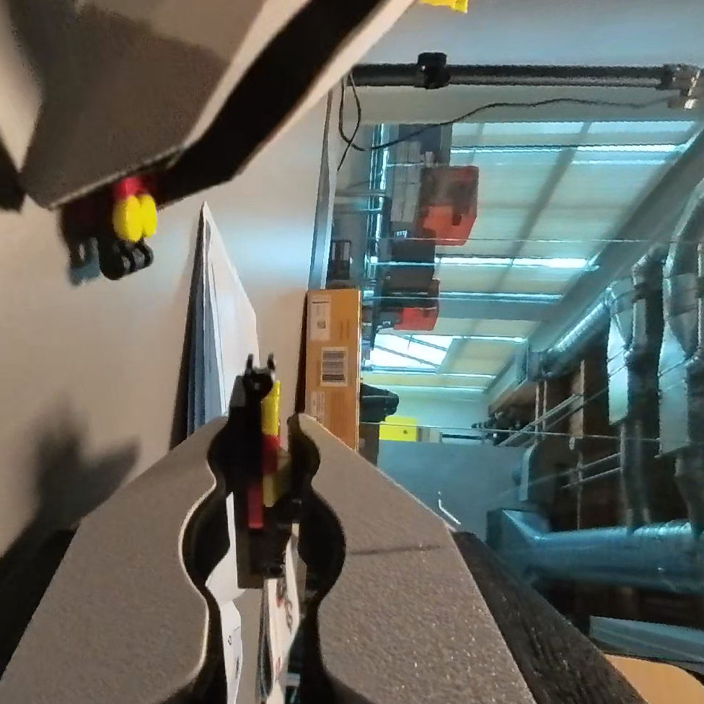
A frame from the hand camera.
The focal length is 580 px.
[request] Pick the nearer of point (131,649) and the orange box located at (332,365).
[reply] point (131,649)
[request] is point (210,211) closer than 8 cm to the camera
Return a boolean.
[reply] False
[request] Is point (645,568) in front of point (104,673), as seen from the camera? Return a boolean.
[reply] False
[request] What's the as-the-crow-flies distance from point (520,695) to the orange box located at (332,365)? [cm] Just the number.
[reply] 42.4
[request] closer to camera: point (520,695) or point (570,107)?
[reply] point (520,695)
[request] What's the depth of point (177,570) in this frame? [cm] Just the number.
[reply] 7.9
